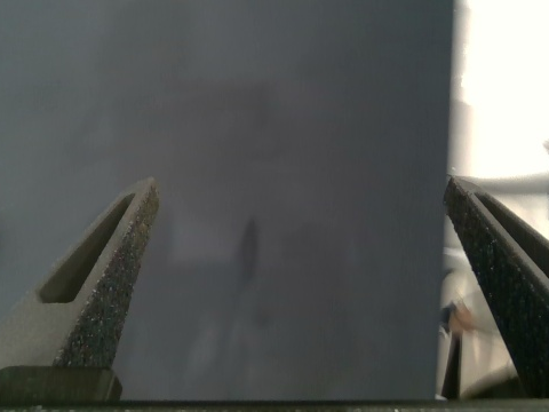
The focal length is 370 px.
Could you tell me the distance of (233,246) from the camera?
320 millimetres

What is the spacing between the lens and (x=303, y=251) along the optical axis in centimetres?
33.9

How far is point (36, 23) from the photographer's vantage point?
267mm

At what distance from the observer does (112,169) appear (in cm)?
28.7

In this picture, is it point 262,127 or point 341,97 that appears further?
point 341,97

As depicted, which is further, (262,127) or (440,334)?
(440,334)

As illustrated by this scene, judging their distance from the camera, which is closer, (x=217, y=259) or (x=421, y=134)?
(x=217, y=259)

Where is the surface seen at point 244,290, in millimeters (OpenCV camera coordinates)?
(-26, 73, 323)

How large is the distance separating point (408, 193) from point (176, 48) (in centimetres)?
25.2

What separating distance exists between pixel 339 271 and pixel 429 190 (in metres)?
0.127

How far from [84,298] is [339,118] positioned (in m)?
0.305

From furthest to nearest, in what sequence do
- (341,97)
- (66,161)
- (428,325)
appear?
(428,325)
(341,97)
(66,161)

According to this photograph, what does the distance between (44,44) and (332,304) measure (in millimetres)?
319

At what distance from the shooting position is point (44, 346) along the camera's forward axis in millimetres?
66

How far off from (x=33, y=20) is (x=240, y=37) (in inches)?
6.14

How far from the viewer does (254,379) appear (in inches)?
12.93

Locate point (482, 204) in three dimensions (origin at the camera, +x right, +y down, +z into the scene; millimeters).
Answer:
(60, 0, 108)

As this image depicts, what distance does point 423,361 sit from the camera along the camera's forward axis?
366 millimetres

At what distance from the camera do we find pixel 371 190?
358 millimetres

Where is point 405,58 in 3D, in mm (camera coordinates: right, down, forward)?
(128, -144, 365)

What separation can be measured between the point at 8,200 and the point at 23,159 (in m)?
0.032

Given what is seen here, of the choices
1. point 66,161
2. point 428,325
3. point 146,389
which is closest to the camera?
point 66,161

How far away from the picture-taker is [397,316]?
36.4cm
